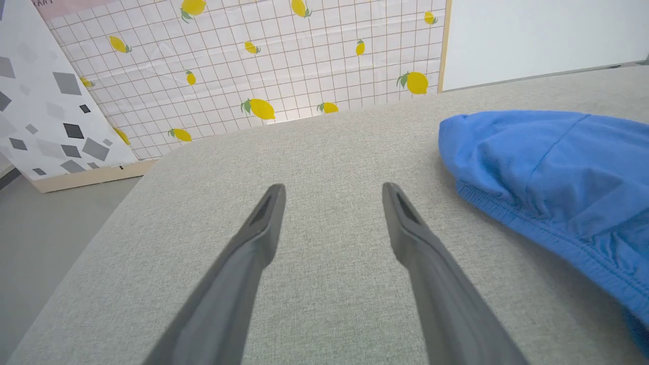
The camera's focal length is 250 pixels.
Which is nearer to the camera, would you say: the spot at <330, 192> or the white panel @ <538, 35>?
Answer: spot at <330, 192>
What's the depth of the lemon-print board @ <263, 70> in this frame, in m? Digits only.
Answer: 0.846
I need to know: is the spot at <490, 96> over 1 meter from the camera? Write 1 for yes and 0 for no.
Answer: 0
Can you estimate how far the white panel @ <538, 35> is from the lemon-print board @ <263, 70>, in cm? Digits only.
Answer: 116.6
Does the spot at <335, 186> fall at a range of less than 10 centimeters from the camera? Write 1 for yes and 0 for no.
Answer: 0
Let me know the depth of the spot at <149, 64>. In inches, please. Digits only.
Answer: 31.6
